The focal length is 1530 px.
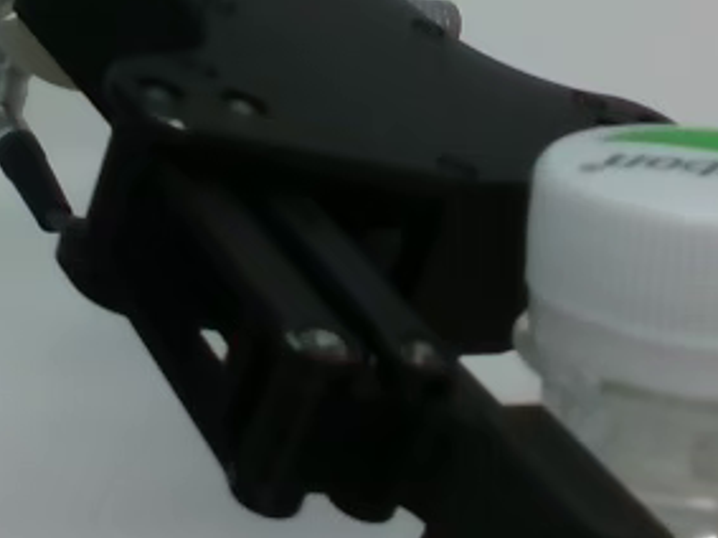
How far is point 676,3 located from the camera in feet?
2.304

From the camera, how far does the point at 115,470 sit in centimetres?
43.6

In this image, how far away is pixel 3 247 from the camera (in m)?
0.520

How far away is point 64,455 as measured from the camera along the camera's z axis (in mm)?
440

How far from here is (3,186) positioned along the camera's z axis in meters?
0.551

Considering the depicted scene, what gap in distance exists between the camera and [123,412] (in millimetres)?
455

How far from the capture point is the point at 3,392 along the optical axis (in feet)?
1.510

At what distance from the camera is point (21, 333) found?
0.482 metres
